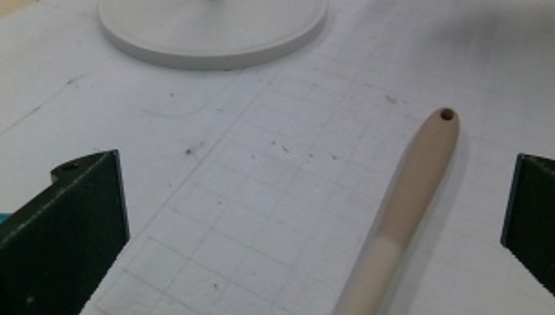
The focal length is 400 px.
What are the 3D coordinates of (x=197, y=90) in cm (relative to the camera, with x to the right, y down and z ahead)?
(-5.8, -4.9, 28.3)

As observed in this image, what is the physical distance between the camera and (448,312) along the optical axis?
0.181 metres

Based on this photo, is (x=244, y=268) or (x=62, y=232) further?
(x=244, y=268)

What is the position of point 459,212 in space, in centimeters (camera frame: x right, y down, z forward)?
(10.0, 3.0, 21.8)

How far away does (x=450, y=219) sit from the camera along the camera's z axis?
215 mm

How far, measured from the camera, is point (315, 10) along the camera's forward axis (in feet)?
1.136

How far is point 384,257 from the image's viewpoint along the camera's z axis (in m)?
0.198

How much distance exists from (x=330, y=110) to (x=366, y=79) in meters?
0.049

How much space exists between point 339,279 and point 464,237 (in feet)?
0.238

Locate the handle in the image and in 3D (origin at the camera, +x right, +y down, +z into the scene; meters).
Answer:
[412, 192], at (0.072, 0.018, 0.211)

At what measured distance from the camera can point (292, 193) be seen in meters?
0.223

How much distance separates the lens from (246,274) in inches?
7.49

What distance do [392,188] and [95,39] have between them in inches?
10.47

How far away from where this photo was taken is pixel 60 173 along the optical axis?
8.0 centimetres

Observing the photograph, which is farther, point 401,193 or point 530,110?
point 530,110

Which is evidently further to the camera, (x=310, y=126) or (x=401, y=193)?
(x=310, y=126)

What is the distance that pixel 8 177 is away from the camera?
22.4 centimetres
